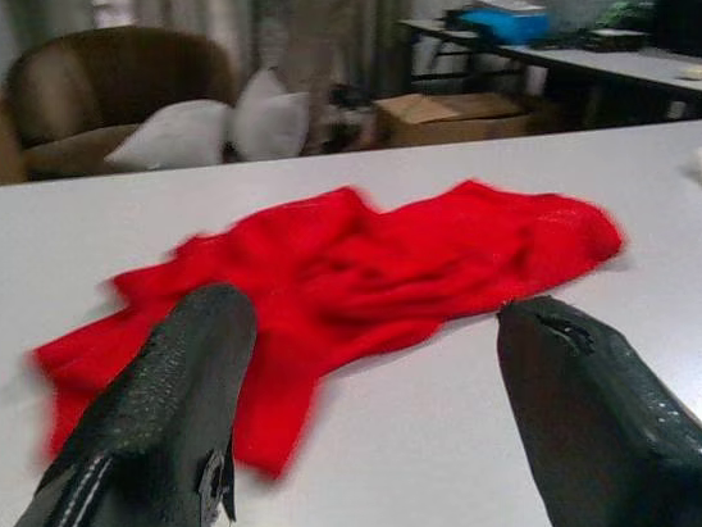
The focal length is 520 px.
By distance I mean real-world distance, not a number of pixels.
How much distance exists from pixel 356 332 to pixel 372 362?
0.020m

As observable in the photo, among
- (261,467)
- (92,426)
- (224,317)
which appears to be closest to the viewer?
(92,426)

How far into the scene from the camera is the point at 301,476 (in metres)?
0.246

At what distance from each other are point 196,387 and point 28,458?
0.241 m

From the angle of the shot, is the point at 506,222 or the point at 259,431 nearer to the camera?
the point at 259,431

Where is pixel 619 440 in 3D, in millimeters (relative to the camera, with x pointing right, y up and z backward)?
(33, -22, -65)

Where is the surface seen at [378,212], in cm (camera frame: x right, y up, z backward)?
(2.2, 4.2, -43.6)

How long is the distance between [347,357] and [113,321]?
0.501 ft

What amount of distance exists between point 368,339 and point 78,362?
0.535 feet

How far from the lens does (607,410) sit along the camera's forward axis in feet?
0.219

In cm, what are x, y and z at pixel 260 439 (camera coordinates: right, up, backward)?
(-4.4, -8.5, -25.2)

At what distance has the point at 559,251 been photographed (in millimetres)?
416

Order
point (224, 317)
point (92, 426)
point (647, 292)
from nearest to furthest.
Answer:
point (92, 426) → point (224, 317) → point (647, 292)

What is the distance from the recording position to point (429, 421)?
0.278 meters

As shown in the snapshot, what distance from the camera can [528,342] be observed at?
0.295 feet

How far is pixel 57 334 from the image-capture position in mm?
334

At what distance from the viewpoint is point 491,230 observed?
438 millimetres

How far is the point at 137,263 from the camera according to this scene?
0.419 meters

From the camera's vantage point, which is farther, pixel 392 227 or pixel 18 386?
pixel 392 227

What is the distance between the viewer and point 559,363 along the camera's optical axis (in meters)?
0.079

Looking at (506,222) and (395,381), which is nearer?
(395,381)

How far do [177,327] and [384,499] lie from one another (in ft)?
0.632

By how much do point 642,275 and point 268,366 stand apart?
1.029 ft
